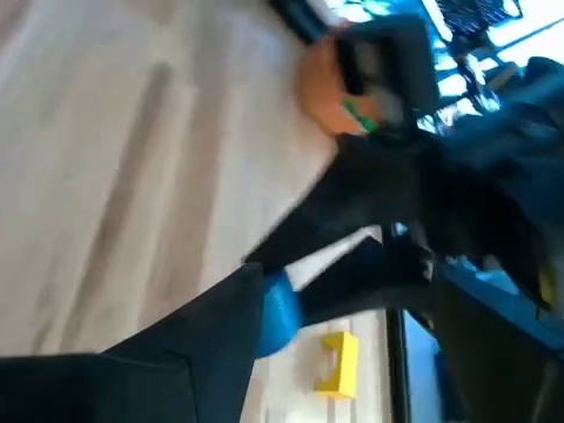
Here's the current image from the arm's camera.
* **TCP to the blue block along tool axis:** 1.4 in
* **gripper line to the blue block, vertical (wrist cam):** 1.5 in down
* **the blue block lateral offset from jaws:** 1.0 in left
